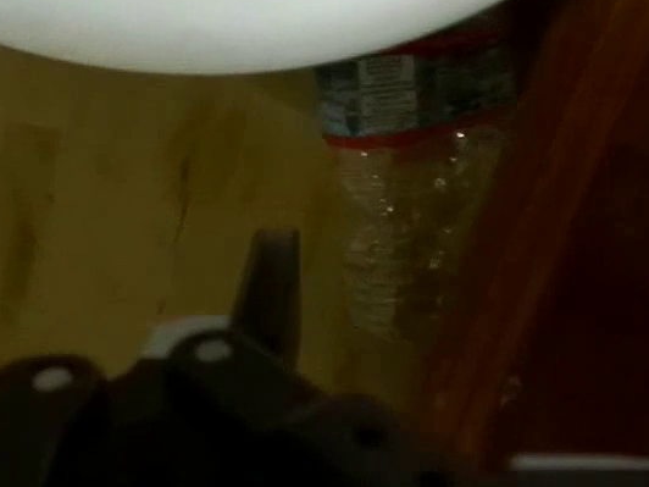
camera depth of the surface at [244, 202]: 15.7 inches.
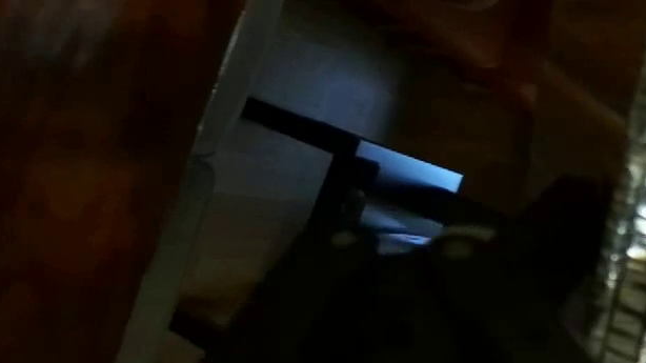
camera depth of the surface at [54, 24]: 10.7 inches.
